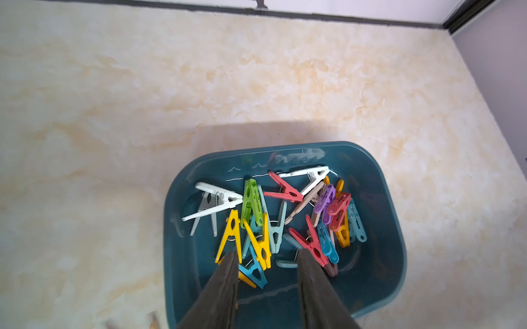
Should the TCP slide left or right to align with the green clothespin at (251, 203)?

left

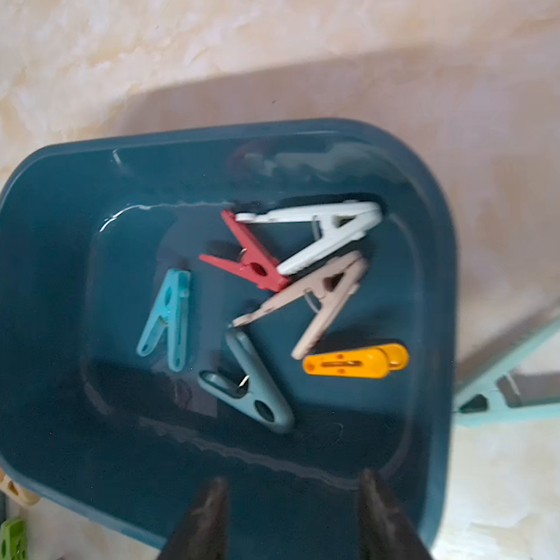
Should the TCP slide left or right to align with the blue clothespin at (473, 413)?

right

